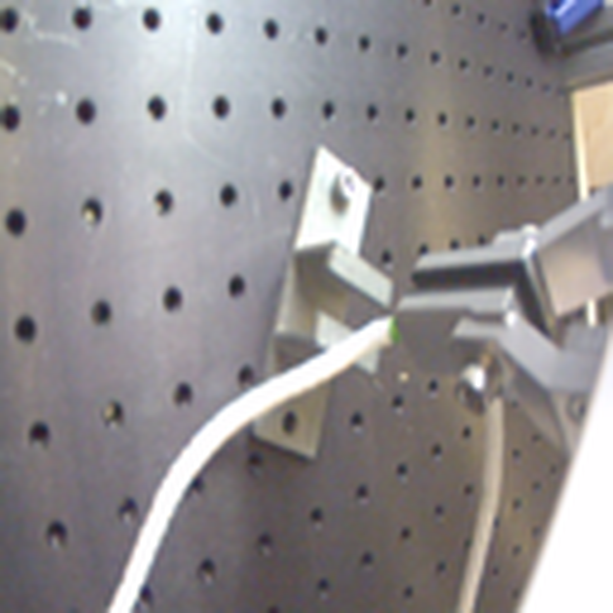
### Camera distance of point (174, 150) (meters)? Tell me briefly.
Somewhere near 0.162 m.

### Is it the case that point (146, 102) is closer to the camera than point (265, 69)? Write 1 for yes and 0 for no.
1

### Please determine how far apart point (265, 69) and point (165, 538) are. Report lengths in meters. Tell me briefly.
Around 0.133 m.

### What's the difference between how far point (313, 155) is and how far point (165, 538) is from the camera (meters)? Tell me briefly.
0.036 m behind.

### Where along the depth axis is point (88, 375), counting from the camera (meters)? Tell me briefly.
Point (88, 375) sits about 0.145 m away.

